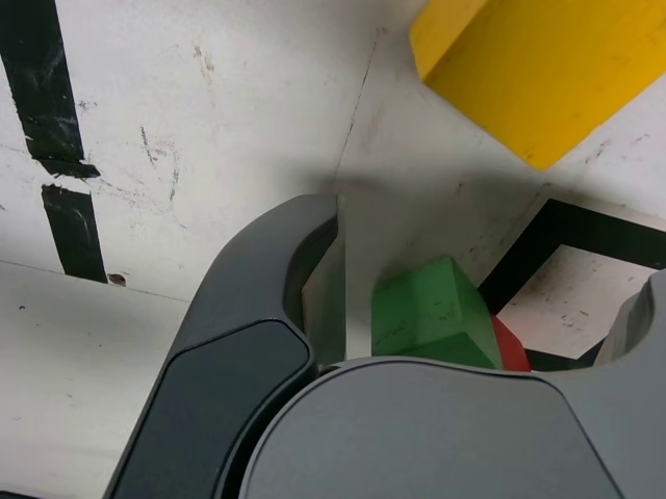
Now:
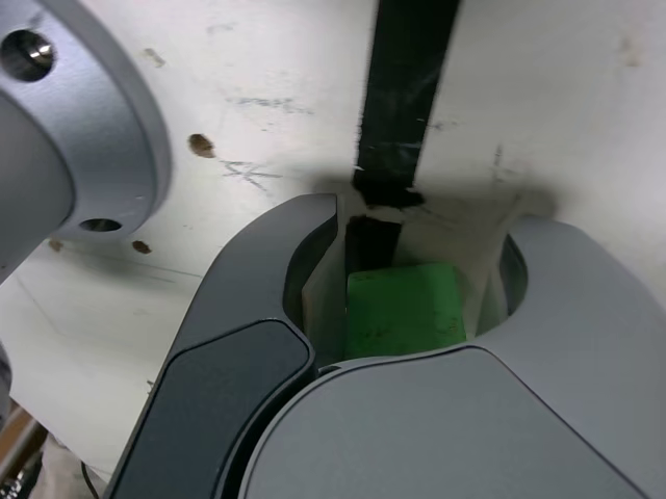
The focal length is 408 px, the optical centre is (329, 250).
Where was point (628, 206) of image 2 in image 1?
[263, 187]
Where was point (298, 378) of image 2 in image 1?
on the gripper
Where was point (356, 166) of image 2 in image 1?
[25, 136]
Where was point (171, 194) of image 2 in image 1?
out of view
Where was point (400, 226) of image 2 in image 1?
[89, 196]
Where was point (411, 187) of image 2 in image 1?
[83, 160]
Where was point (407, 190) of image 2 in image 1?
[81, 162]
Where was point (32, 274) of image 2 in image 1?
out of view
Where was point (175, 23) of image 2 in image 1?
out of view
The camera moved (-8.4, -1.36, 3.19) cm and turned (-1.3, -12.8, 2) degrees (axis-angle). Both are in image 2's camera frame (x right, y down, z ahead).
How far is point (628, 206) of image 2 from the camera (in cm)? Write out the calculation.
Match in image 1: (263, 187)
Lens distortion: small
Without the rotation = (263, 187) rotated by (1.3, 12.8, -2) degrees = (352, 179)
Disparity in x = 352 - 628 = -276 px
Pixels from centre = 352 - 329 = 23 px
Depth = (focal length · move right - pixels from centre · move ahead) / disparity = (408 · (-8.4) - 23 · 3.19) / (-276) = (-3427.2 - 73.37) / (-276) = -3500.57 / (-276) = 12.7 cm
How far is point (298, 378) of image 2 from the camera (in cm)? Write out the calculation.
Match in image 1: it moves with the camera, so can't triangulate
Depth ≈ 6.6 cm
